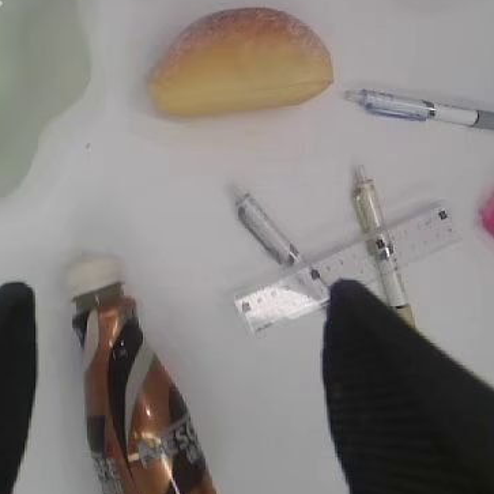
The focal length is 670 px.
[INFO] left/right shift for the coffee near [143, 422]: Left by 1.7 cm.
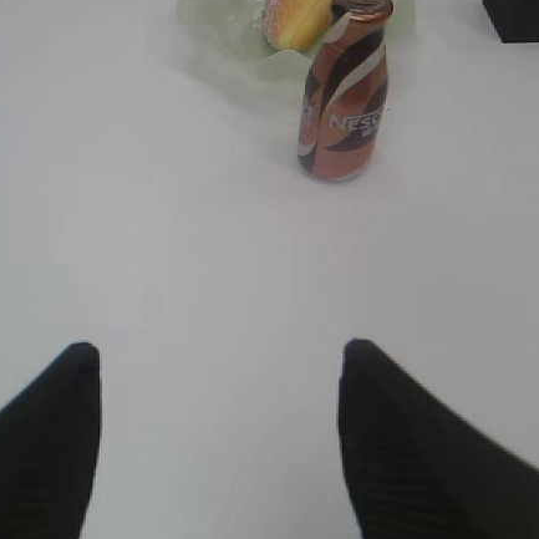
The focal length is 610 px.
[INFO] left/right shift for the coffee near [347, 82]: Right by 8.7 cm.
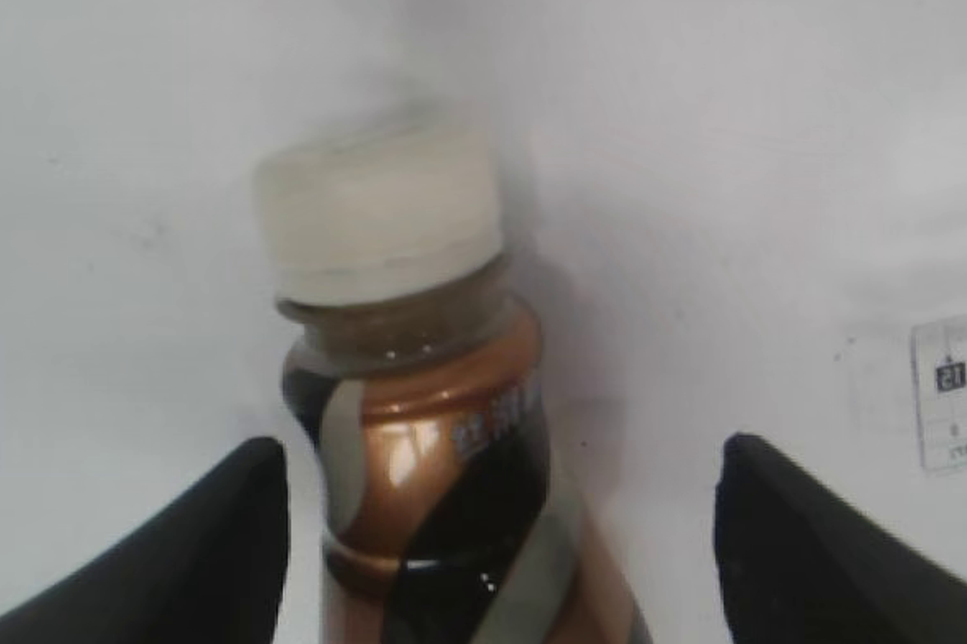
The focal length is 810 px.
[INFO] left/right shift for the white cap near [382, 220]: Left by 1.5 cm.
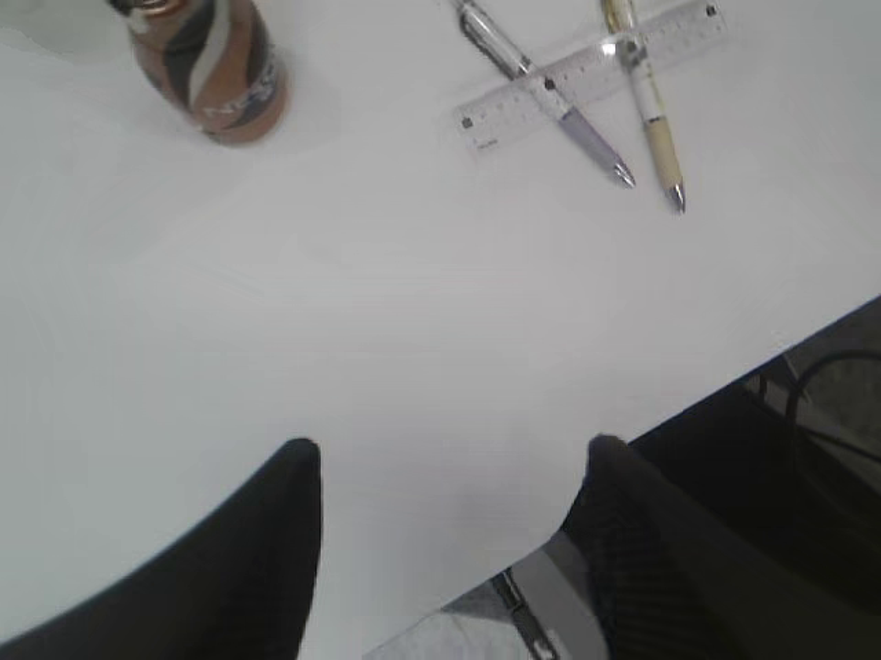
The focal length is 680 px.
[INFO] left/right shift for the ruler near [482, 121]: Right by 1.9 cm.
